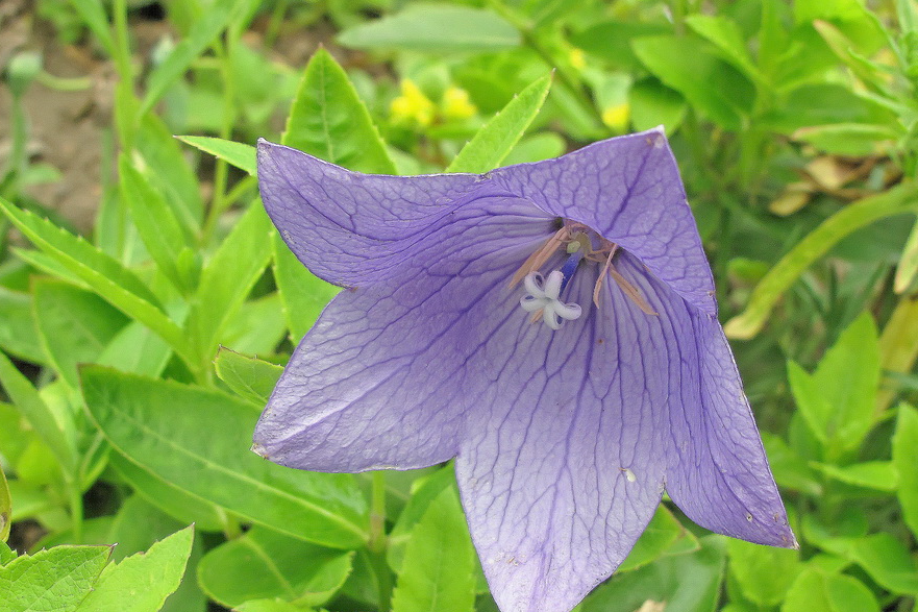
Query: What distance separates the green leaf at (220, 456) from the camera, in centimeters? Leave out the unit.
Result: 18.6
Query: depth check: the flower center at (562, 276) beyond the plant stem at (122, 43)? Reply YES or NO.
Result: NO
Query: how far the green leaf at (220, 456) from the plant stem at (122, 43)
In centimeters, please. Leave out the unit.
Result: 8.1
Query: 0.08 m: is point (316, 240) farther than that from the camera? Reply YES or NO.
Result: YES
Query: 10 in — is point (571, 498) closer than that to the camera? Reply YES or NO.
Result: YES
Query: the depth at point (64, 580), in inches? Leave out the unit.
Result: 5.9
